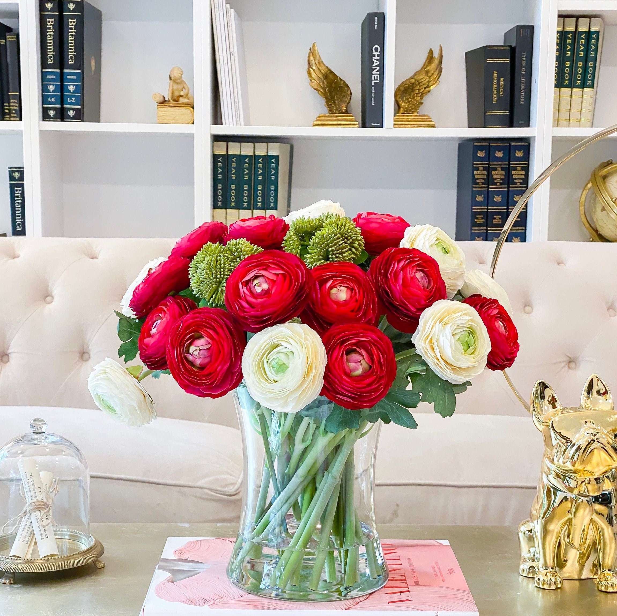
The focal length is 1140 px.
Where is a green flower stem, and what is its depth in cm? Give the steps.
Position in the image: (324, 541)
Endpoints: (314, 589), (339, 481)
Apparent span = √((339 − 314)² + (589 − 481)²) = 111 px
Actual span ≈ 12.4 cm
Depth = focal length × actual span ÷ apparent span = 1140 × 12.4 ÷ 111 = 127.4 cm
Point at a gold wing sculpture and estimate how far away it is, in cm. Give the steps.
Position in the image: (327, 83)
Endpoints: (308, 50), (345, 113)
Apparent span = √((345 − 308)² + (113 − 50)²) = 73 px
Actual span ≈ 17.5 cm
Depth = focal length × actual span ÷ apparent span = 1140 × 17.5 ÷ 73 = 273.3 cm
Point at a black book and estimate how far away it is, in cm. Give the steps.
Position in the image: (373, 71)
Endpoints: (372, 128), (373, 13)
Apparent span = √((373 − 372)² + (128 − 13)²) = 115 px
Actual span ≈ 26.6 cm
Depth = focal length × actual span ÷ apparent span = 1140 × 26.6 ÷ 115 = 263.7 cm
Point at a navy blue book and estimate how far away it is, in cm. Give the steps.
Position in the image: (519, 188)
Endpoints: (516, 241), (519, 141)
Apparent span = √((519 − 516)² + (241 − 141)²) = 100 px
Actual span ≈ 23.5 cm
Depth = focal length × actual span ÷ apparent span = 1140 × 23.5 ÷ 100 = 267.9 cm
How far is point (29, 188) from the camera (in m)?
2.639
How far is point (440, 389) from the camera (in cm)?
124.3
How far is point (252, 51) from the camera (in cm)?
281.6
